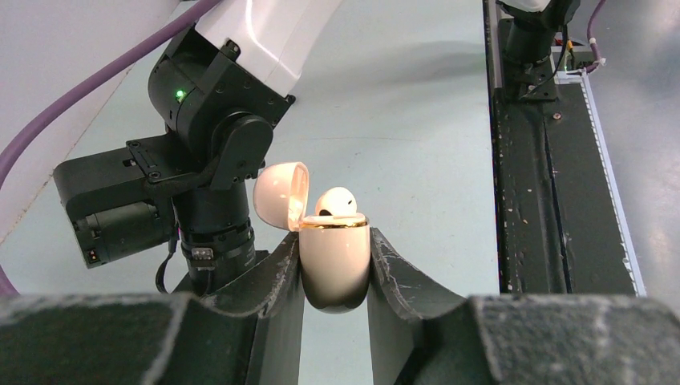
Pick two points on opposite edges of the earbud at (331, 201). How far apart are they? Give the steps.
Real span ≈ 1.4 cm
Edges: (317, 201), (355, 201)
Span in pixels = 355 - 317 = 38 px
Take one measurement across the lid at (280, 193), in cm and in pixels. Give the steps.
Real span ≈ 2.1 cm
Edges: (276, 227), (284, 163)
Span in pixels = √((284 - 276)² + (227 - 163)²) = 64 px
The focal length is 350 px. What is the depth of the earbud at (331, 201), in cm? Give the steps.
Distance from the camera = focal length · real span / span in pixels = 350 · 1.4 / 38 = 12.9 cm
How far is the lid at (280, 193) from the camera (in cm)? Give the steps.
Distance from the camera = focal length · real span / span in pixels = 350 · 2.1 / 64 = 11.5 cm
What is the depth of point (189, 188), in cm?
22.8
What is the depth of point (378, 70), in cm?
59.3
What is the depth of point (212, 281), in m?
0.279
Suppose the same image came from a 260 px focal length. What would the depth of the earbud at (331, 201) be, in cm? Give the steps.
Distance from the camera = focal length · real span / span in pixels = 260 · 1.4 / 38 = 9.6 cm
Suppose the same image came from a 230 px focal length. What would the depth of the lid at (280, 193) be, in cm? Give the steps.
Distance from the camera = focal length · real span / span in pixels = 230 · 2.1 / 64 = 7.5 cm
